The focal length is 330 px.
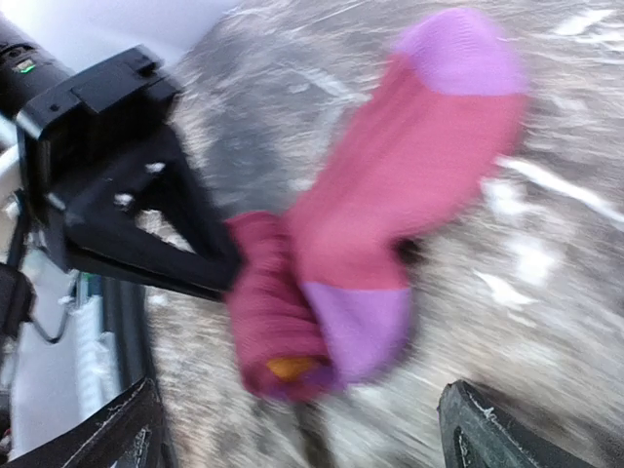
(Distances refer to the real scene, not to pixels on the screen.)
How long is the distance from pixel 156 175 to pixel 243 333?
71 mm

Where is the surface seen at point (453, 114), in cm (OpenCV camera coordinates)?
(6.4, -5.1, 12.7)

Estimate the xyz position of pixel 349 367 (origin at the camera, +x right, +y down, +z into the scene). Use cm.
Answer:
(1.5, 4.4, 10.5)

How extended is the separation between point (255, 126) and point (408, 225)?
14.7cm

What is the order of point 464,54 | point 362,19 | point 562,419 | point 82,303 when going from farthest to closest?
point 82,303, point 362,19, point 464,54, point 562,419

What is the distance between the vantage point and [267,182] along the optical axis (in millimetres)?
190

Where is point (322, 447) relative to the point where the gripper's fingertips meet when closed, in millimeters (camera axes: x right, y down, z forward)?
(7, 32, 20)

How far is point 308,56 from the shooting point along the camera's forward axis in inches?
8.75

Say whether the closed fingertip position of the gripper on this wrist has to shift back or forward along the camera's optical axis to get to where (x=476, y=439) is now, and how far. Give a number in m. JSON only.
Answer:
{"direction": "back", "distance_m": 0.021}

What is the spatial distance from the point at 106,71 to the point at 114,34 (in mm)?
454

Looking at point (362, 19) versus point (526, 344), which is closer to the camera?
point (526, 344)

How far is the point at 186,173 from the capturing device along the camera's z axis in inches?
5.34

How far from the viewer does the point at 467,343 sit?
100 mm

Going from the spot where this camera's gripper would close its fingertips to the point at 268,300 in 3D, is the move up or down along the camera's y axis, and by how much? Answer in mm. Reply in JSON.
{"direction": "up", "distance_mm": 27}

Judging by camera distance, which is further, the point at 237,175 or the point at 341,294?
the point at 237,175

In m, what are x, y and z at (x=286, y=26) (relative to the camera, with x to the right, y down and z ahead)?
(-0.015, -0.191, 0.266)

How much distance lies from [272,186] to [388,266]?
0.303 feet

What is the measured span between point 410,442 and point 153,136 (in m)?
0.154

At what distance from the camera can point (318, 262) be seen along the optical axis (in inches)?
5.24

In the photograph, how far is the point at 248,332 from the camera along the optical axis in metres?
0.116

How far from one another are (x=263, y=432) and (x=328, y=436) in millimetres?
33

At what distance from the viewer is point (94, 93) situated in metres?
0.091

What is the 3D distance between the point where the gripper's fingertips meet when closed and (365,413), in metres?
0.032

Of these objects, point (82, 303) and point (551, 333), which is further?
point (82, 303)

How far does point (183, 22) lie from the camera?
16.90 inches

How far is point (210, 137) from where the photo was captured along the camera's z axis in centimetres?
25.4

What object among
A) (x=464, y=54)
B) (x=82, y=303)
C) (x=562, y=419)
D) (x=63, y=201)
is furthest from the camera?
(x=82, y=303)
